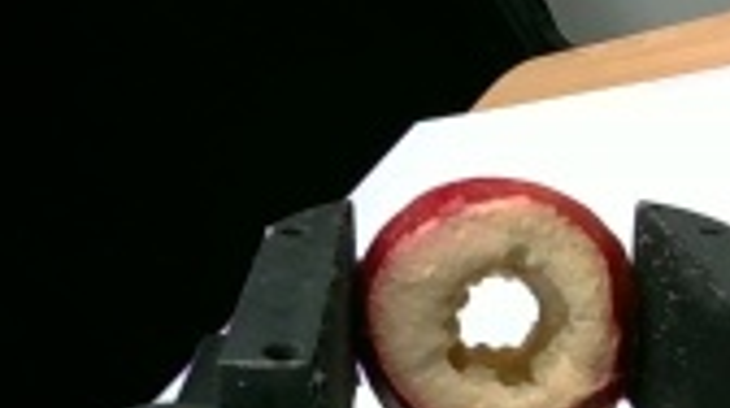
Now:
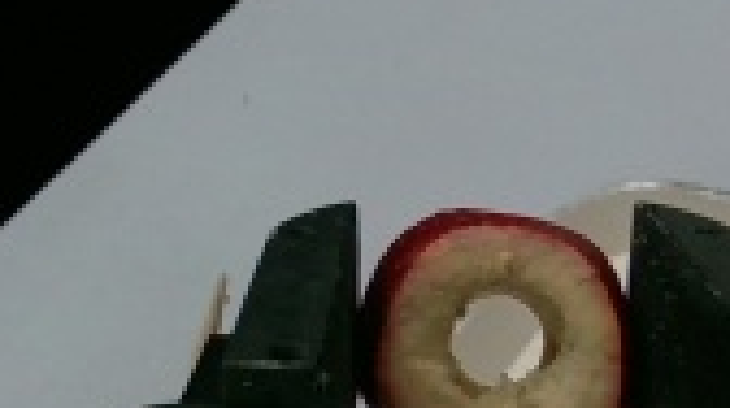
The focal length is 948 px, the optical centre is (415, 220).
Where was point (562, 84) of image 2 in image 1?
hidden
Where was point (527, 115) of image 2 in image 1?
hidden
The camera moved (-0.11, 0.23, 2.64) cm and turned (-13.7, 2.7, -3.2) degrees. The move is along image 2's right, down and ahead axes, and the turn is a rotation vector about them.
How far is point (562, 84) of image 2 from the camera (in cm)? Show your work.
Same point in image 1: hidden, so can't triangulate
Depth by eye ≈ 32.4 cm
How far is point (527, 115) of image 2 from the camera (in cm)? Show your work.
Same point in image 1: hidden, so can't triangulate
Depth by eye ≈ 32.2 cm
